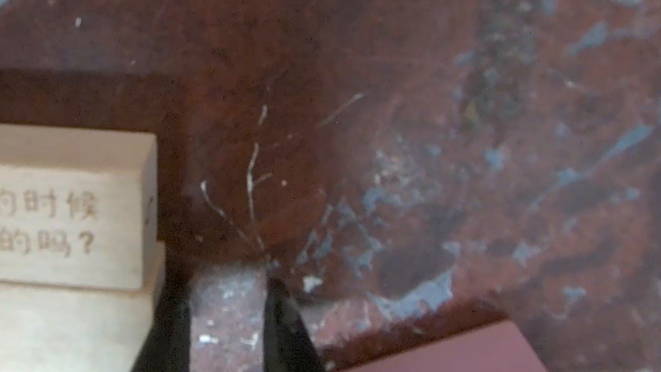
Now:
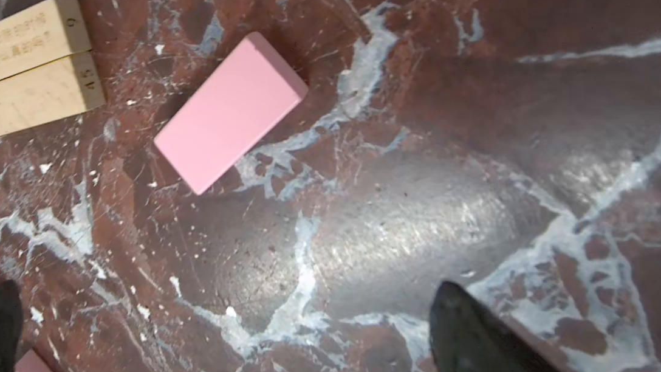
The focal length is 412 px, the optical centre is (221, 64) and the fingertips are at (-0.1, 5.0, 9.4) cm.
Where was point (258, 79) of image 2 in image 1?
out of view
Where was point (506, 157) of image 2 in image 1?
out of view
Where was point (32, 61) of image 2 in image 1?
[23, 271]
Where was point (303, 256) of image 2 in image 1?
out of view
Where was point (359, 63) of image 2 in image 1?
out of view
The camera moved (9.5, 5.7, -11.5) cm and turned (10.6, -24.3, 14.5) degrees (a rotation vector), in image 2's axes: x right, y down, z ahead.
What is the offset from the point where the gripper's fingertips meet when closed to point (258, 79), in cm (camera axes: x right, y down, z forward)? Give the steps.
Match in image 1: out of view, so can't triangulate
Estimated depth ≈ 14.9 cm
Right of the camera = (x − centre x) × depth / focal length = (258 − 221) × 14.9 / 412 = 1.3 cm
Down from the camera = (y − centre y) × depth / focal length = (79 − 64) × 14.9 / 412 = 0.5 cm
From the fingertips = (right, down, depth) − fingertips = (1.3, 0.5, 14.9) − (-0.1, 5.0, 9.4) = (1.4, -4.5, 5.5) cm
If I closed now, would that point be between the fingertips? no
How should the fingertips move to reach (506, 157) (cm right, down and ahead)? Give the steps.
Match in image 1: out of view, so can't triangulate
Estimated depth ≈ 13.6 cm
Right of the camera ≈ 9.4 cm
Down from the camera ≈ 2.9 cm
From the fingertips = (right, down, depth) − fingertips = (9.4, 2.9, 13.6) − (-0.1, 5.0, 9.4) = (9.5, -2.1, 4.2) cm
If I closed now, would that point be between the fingertips? no
